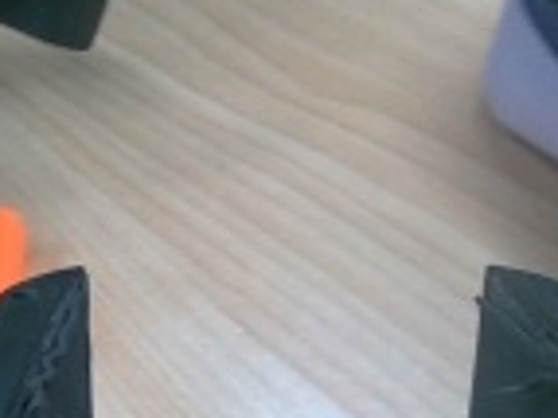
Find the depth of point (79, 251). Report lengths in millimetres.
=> 213 mm
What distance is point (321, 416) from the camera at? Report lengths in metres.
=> 0.169 m
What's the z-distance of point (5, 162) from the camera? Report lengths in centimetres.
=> 24.5 cm
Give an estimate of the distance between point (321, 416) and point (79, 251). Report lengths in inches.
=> 3.2 in
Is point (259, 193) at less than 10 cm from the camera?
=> No
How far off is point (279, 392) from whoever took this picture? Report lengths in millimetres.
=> 174 mm
